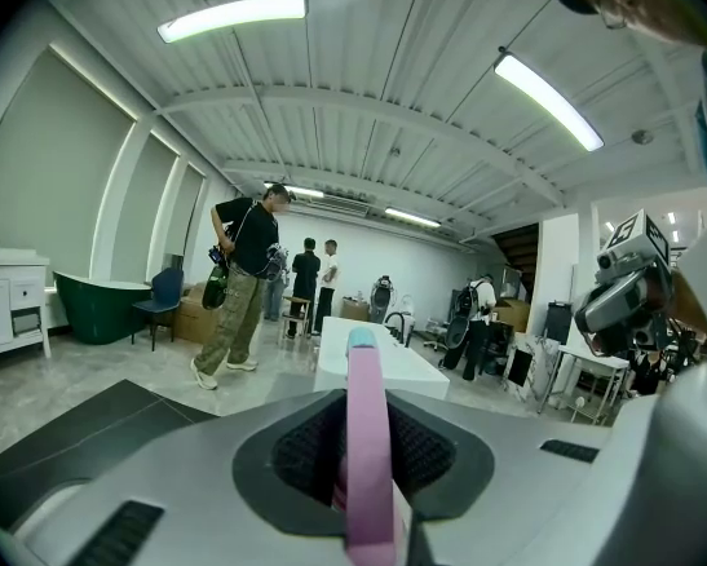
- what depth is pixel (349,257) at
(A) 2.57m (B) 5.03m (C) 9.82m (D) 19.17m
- B
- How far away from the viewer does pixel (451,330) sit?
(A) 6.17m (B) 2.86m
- B
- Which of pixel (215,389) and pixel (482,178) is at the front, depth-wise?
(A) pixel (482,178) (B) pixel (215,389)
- B
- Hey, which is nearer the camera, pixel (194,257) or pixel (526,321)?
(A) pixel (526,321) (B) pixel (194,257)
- A
